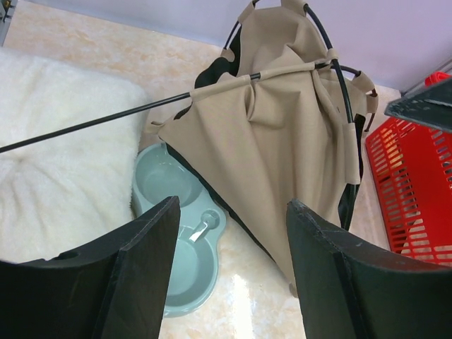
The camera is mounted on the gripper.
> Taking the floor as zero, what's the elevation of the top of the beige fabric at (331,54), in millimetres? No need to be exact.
319 millimetres.
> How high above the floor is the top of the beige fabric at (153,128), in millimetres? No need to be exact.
144 millimetres.
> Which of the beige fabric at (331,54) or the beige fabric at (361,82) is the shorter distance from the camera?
The beige fabric at (331,54).
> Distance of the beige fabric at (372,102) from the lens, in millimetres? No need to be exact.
429 millimetres.
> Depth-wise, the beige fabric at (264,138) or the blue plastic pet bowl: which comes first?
The beige fabric.
